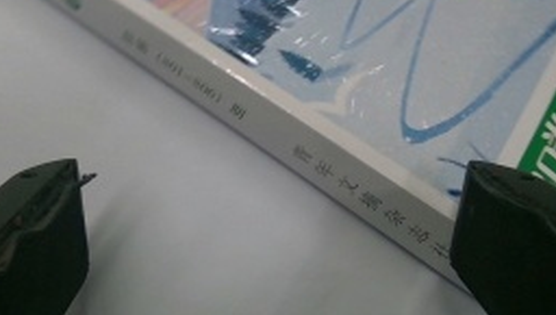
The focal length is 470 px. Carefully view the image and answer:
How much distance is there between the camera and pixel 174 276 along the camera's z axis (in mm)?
99

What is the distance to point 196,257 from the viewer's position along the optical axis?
9.4cm

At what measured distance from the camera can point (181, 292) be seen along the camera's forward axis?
0.101 metres

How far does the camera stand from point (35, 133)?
10.2 cm

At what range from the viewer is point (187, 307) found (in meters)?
0.101

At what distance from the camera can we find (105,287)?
0.098 meters

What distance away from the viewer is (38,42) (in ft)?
0.382

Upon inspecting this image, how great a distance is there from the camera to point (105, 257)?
3.65 inches

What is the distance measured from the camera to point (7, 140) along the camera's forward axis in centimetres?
10.2
